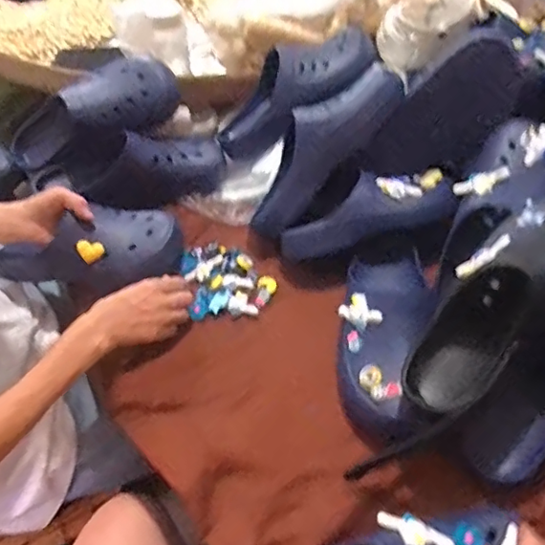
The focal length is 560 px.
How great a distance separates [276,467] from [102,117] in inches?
21.81

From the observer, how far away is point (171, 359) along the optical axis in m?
0.68

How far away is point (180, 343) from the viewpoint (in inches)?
27.24

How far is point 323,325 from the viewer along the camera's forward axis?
0.71m

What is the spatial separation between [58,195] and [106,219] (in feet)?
0.28

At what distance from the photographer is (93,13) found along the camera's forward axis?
1.20 metres

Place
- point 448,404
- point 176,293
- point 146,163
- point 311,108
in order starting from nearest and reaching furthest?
point 448,404 < point 176,293 < point 311,108 < point 146,163

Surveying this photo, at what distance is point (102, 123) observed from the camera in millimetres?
828

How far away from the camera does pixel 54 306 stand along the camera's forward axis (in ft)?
2.74

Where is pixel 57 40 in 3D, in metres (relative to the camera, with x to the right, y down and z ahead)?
(-0.440, -0.475, 1.139)

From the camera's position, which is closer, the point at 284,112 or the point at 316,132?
the point at 316,132

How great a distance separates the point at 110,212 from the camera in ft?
2.57

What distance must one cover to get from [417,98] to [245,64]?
12.70 inches

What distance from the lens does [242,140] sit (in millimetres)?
884

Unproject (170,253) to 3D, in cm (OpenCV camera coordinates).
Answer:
(-14.1, -2.6, 76.9)

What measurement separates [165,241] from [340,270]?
23.9cm

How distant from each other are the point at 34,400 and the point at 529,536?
0.50 m

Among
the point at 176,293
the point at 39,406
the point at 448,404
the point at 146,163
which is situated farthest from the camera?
the point at 146,163

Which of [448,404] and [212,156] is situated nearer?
[448,404]

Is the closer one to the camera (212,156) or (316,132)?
(316,132)

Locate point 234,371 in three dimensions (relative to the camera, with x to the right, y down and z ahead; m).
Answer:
(-0.046, 0.119, 0.671)

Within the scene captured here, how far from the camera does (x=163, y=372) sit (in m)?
0.67

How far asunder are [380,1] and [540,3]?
0.40m
